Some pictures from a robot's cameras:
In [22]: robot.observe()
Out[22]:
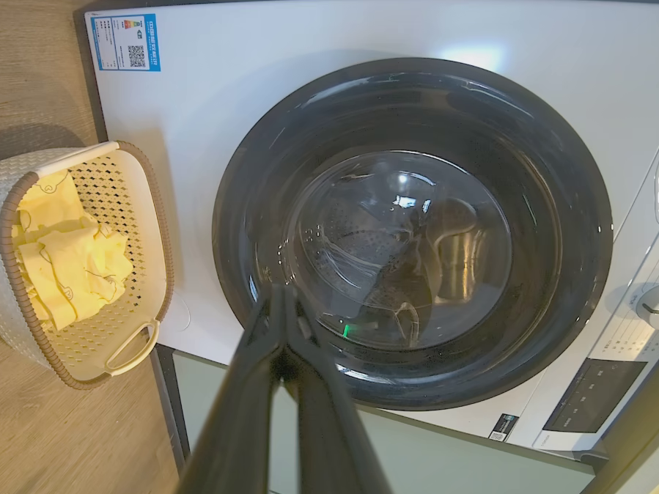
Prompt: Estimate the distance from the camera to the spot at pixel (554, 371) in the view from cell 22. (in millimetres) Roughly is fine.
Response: about 510 millimetres

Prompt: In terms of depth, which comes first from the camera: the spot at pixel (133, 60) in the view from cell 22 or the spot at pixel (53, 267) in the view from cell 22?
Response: the spot at pixel (53, 267) in the view from cell 22

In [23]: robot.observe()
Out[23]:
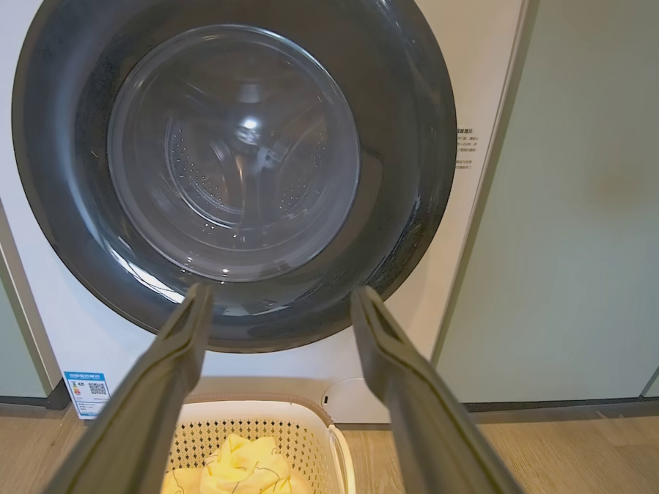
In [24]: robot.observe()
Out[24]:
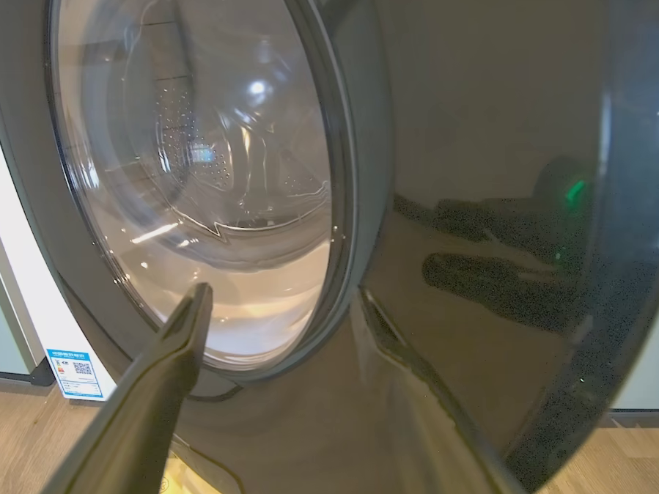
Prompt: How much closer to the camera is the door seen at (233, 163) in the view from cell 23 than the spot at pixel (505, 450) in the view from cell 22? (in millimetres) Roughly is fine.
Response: 174 millimetres

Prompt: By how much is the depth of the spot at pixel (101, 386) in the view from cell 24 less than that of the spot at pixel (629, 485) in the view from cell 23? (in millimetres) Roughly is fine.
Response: 95 millimetres

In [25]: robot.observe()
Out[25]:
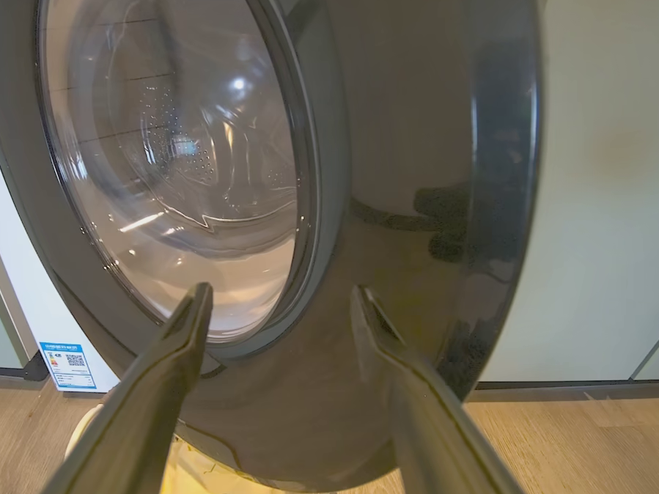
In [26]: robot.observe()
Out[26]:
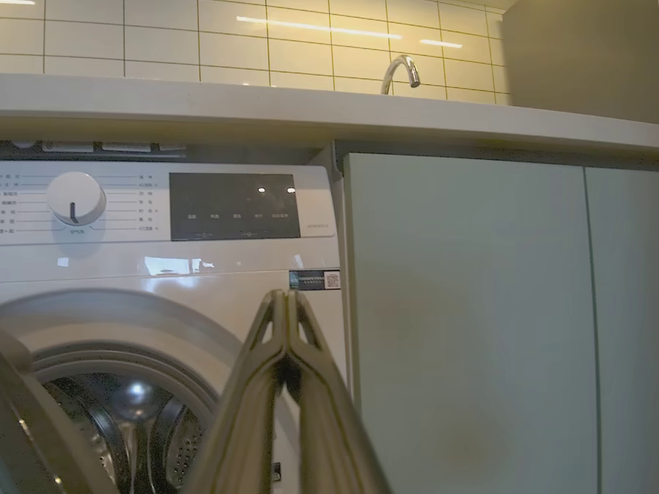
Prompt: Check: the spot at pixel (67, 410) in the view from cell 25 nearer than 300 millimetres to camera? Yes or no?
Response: no

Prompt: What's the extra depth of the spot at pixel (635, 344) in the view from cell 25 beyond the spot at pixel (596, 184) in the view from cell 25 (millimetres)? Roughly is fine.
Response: about 183 millimetres

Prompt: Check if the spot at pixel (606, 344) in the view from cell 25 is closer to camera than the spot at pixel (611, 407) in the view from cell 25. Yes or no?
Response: yes

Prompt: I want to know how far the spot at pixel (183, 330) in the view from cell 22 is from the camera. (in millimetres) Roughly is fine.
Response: about 682 millimetres

